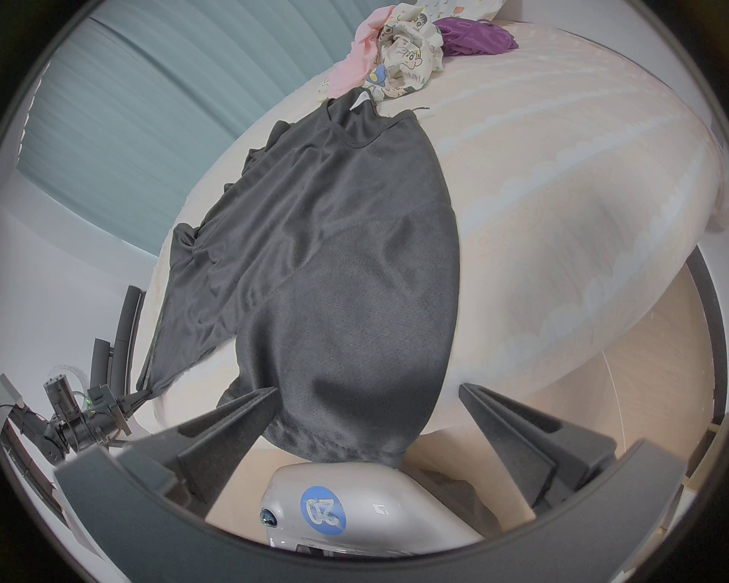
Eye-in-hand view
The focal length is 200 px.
camera to the spot at x=486, y=425 distance pls
a) 0.062 m
b) 0.111 m
a

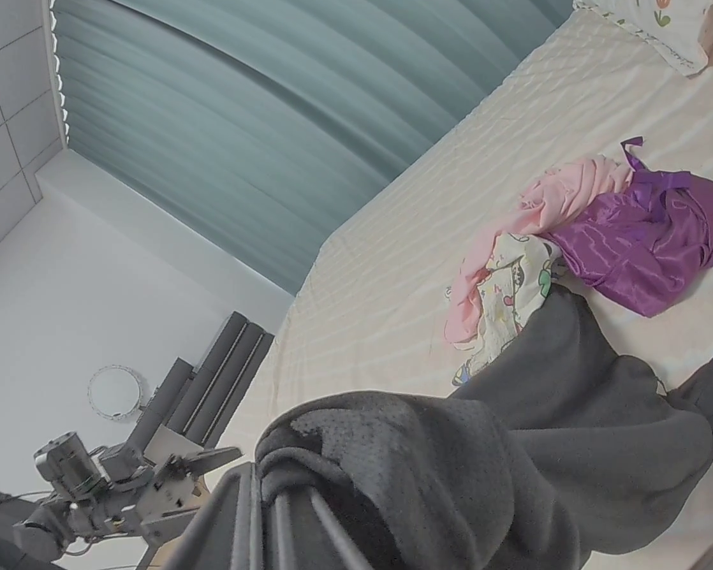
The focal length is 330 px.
camera to the spot at x=266, y=268 distance pls
a) 0.997 m
b) 3.057 m
c) 0.570 m
d) 1.746 m
b

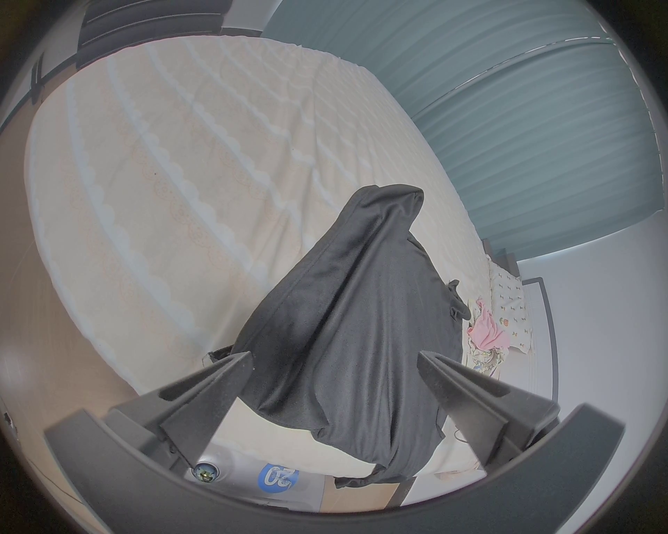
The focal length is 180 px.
camera to the spot at x=448, y=154 distance pls
a) 1.142 m
b) 1.942 m
a

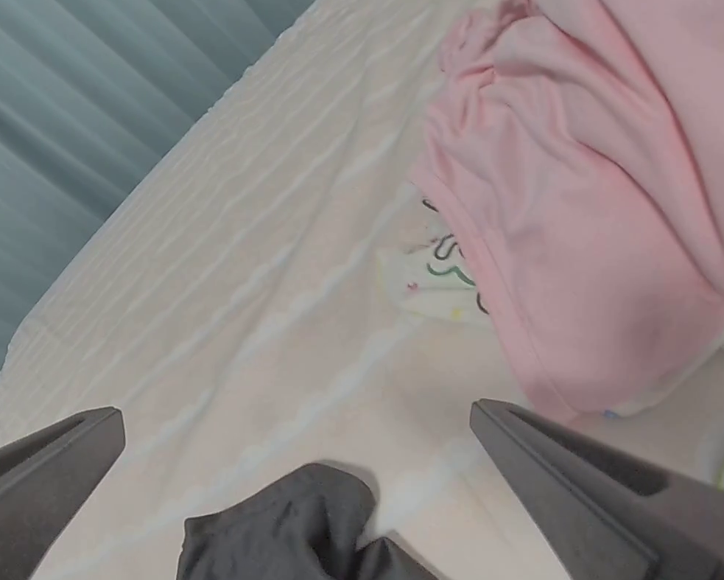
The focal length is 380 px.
camera to the spot at x=377, y=147 distance pls
a) 0.329 m
b) 0.671 m
c) 0.161 m
a

